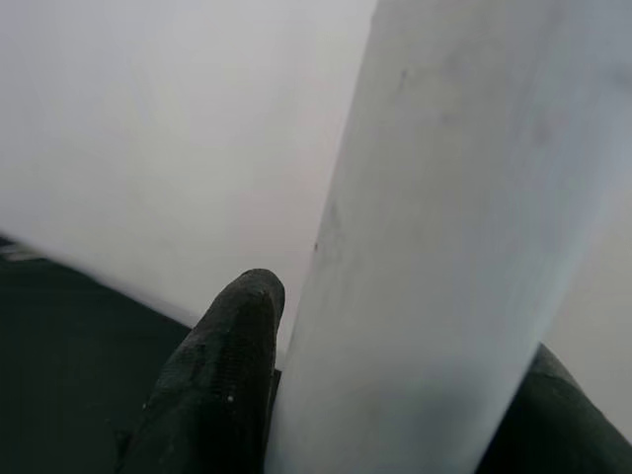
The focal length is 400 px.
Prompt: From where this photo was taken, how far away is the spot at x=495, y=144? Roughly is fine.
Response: 74 millimeters

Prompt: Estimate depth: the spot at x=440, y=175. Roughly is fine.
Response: 76 millimeters

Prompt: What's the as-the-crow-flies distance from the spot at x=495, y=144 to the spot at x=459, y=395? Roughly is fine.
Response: 45 millimeters

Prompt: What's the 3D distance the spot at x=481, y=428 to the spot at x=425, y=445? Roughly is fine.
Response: 11 millimeters

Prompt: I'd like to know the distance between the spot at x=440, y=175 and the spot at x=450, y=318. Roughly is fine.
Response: 28 millimeters

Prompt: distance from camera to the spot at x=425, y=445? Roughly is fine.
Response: 58 millimeters

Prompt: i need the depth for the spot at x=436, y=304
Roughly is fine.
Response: 66 millimeters

